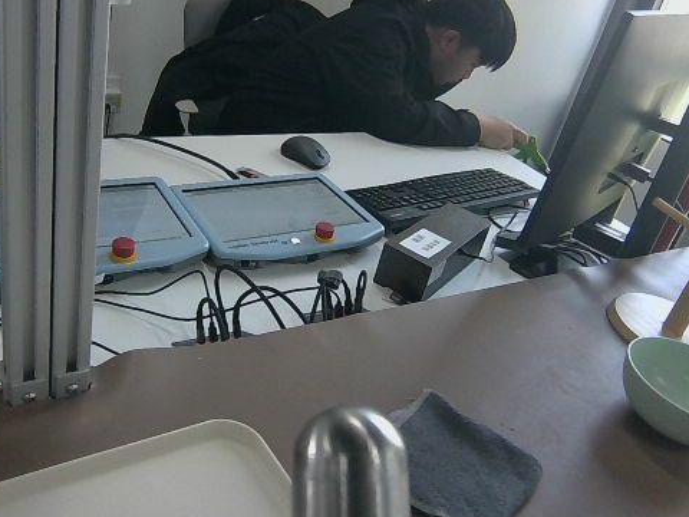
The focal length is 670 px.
1. Tell me how far it is between the spot at [464, 476] and the spot at [165, 376]. Use millimeters. Answer in JSON.
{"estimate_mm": 266}
2. Can you tell how far the spot at [464, 476] is from the camera, in millimeters? Answer in JSON.
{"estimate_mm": 563}
3. What's the depth of the spot at [165, 376] in this frame, in millimeters? Answer in JSON.
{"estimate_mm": 580}
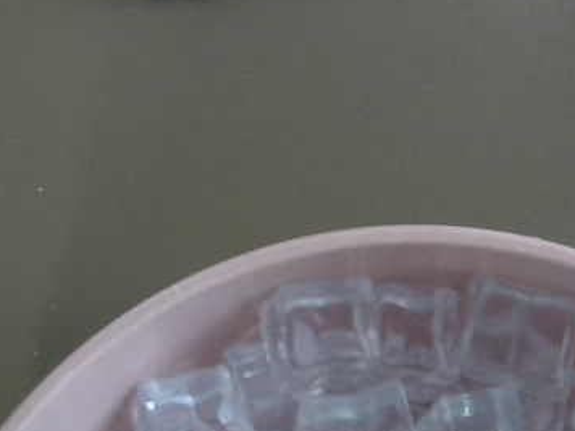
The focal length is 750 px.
4. Tell me how far it is between the spot at [141, 409] and the spot at [283, 34]. Use millimeters. Answer in JSON.
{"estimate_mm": 136}
5. Can you tell how far the spot at [283, 34] is from the camera, in millimeters? Answer in JSON.
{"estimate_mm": 255}
6. What's the depth of the spot at [474, 281] in this frame, in millimeters? Answer in JSON.
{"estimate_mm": 158}
